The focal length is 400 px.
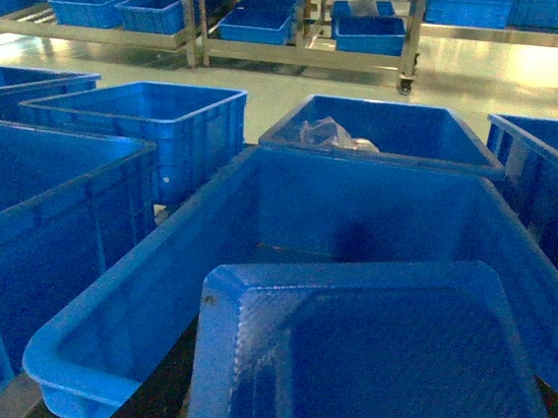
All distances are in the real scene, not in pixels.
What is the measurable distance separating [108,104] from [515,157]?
891mm

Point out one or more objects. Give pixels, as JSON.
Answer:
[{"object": "empty blue bin", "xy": [78, 355]}, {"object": "clear plastic bag", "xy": [334, 135]}, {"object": "crate", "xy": [383, 133]}]

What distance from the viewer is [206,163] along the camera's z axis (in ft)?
2.724

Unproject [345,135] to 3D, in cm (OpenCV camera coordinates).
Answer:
(13.1, -14.4, 77.5)

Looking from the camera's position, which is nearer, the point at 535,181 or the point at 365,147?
the point at 535,181

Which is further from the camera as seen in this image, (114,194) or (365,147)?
(365,147)

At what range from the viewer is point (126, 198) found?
51.2 cm

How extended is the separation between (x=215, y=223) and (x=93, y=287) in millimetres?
181

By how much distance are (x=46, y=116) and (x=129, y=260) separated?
0.564 metres

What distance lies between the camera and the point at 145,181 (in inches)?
21.51

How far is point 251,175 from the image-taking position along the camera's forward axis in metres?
0.538

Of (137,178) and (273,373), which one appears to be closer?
(273,373)

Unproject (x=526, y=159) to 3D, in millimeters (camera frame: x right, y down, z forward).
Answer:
(444, -89, 697)

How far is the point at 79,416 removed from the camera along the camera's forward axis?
196 mm

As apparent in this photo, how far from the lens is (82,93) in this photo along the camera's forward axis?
87.1 centimetres

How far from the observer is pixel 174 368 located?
2.84 inches

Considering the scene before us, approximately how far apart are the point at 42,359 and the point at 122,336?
7.4cm

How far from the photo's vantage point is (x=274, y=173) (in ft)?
1.874
